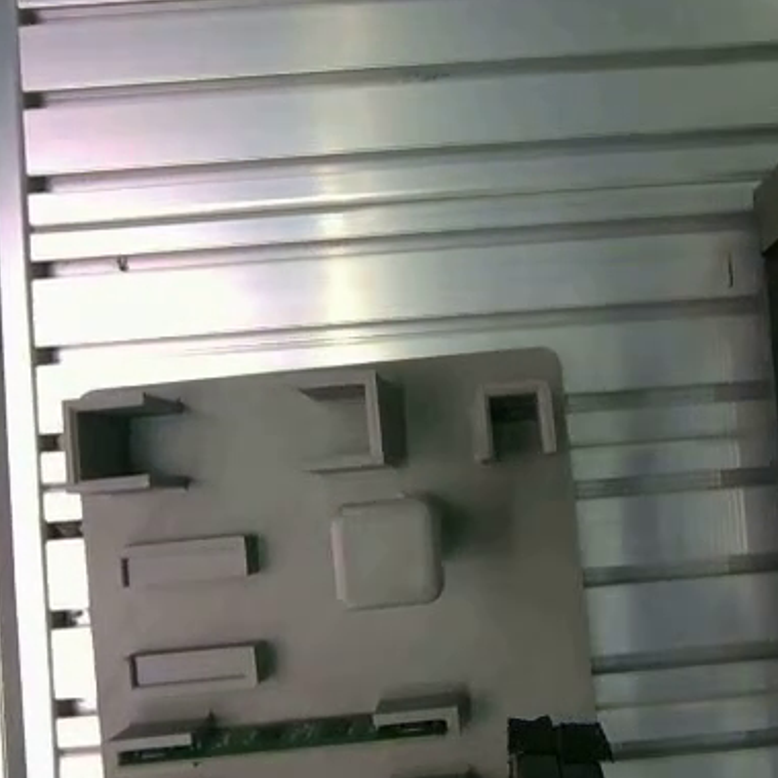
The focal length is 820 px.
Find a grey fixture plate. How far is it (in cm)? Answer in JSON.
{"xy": [499, 639], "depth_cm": 36.2}
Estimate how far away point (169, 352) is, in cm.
37.1
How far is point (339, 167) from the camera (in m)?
0.374
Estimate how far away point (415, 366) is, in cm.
36.6
